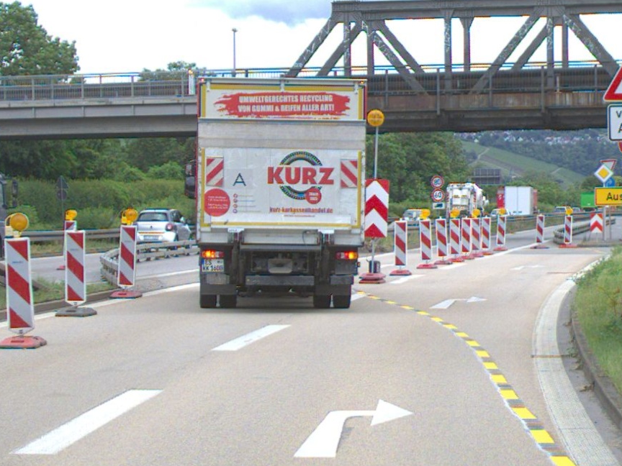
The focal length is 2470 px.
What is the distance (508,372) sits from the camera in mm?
24595

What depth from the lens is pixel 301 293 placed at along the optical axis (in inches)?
1501

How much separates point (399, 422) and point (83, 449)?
318 centimetres

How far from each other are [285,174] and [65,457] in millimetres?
20850

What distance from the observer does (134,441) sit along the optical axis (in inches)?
676

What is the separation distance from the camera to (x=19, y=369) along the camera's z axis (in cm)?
2452

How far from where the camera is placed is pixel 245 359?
26.0 m

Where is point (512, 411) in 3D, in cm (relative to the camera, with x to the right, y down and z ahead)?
(164, 144, 1996)

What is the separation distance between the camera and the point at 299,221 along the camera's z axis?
120 feet

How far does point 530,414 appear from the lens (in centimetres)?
1957

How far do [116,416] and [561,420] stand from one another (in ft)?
11.3

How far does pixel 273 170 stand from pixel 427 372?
12.4 metres

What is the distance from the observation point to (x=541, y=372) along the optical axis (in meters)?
24.5

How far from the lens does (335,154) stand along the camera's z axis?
3661 cm

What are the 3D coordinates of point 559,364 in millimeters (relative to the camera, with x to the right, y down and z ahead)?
(2599, 1372, 25742)

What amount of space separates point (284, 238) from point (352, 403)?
15870mm

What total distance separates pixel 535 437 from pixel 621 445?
27.8 inches

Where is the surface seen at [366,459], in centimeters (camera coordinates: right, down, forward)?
(36, 147, 1607)
